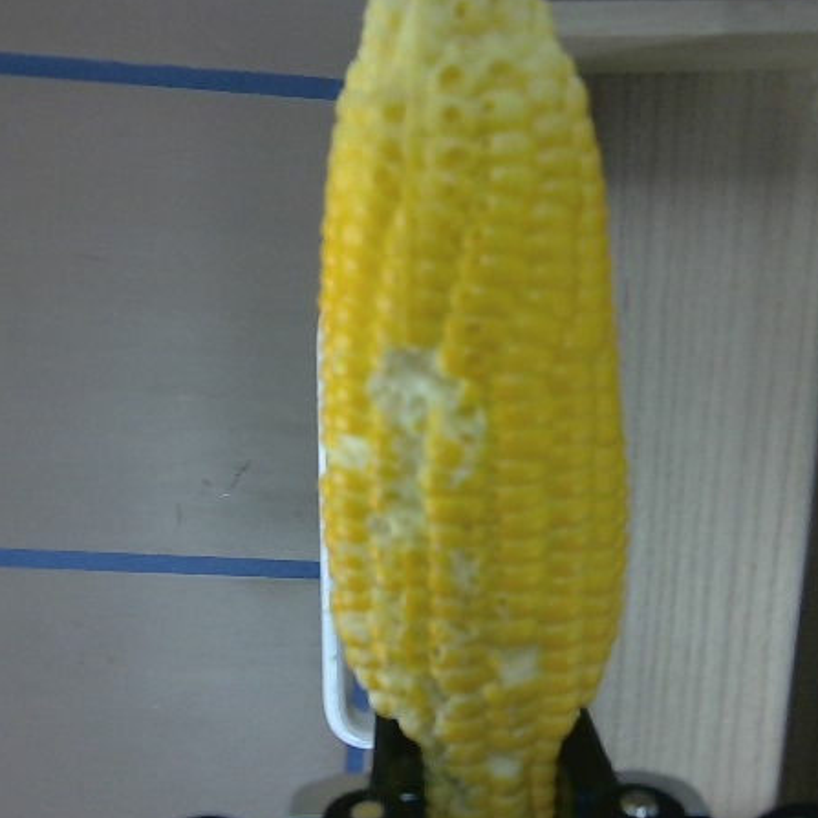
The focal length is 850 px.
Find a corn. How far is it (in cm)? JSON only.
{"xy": [473, 480], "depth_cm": 11.2}
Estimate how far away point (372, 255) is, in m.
0.113
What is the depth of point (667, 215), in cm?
30.6
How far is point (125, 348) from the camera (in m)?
0.421
